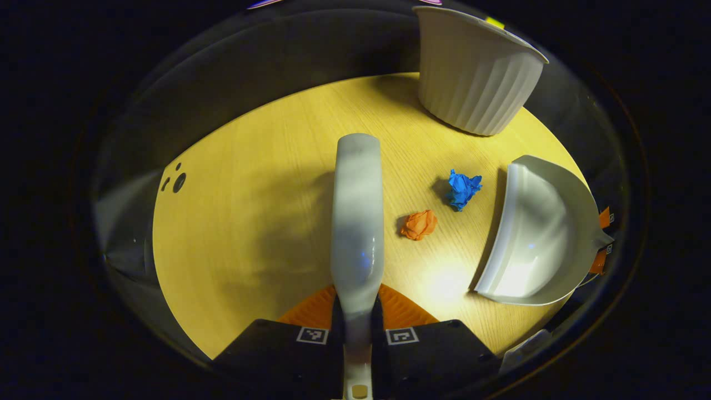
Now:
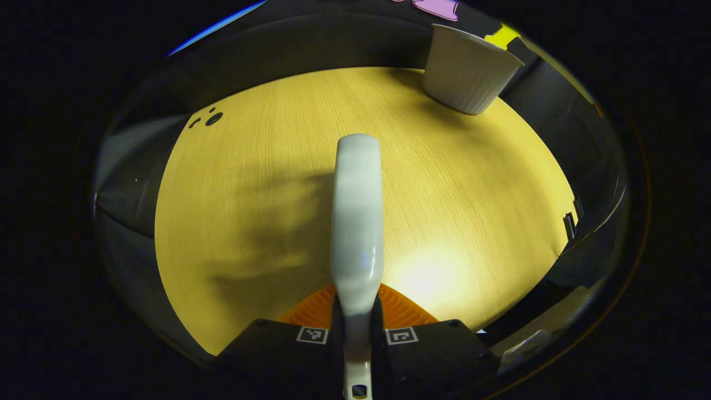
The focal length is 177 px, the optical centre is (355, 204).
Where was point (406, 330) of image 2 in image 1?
on the gripper
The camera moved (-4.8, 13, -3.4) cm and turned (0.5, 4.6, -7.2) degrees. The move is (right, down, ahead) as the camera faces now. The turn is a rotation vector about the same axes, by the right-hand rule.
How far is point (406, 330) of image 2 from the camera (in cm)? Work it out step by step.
In image 1: it moves with the camera, so can't triangulate
Depth by eye ≈ 6.6 cm
